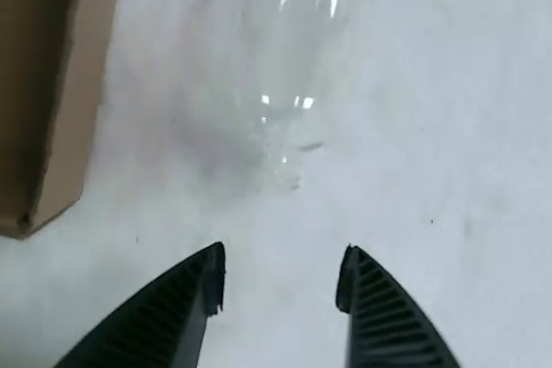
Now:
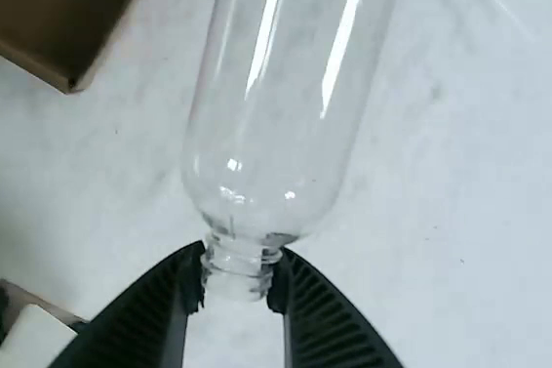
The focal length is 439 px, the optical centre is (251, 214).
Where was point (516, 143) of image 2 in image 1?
out of view
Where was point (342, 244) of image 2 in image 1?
[468, 272]
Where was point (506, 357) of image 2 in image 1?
out of view
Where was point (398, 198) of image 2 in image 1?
[531, 186]
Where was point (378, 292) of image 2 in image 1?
[538, 321]
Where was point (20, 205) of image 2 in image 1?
[40, 343]
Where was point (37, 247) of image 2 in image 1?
out of view
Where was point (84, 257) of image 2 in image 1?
out of view
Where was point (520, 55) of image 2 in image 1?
out of view
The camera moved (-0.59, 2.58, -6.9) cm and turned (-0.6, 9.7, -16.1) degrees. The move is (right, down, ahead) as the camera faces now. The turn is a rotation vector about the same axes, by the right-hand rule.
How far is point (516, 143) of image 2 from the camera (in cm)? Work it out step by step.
In image 1: out of view, so can't triangulate
Depth ≈ 29.6 cm
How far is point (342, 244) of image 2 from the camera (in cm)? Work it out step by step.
In image 1: (468, 272)
Lens distortion: small
With the camera's turn undone = (468, 272) rotated by (0.6, -9.7, 16.1) degrees = (361, 308)
Shift in y = 308 − 244 = 64 px
Pixels from centre = 308 − 214 = 94 px
Depth = (focal length × move down − pixels from centre × move ahead) ÷ shift = (439 × 2.58 − 94 × (-6.9)) ÷ 64 = (1132.62 − (-648.6)) ÷ 64 = 1781.22 ÷ 64 = 27.8 cm
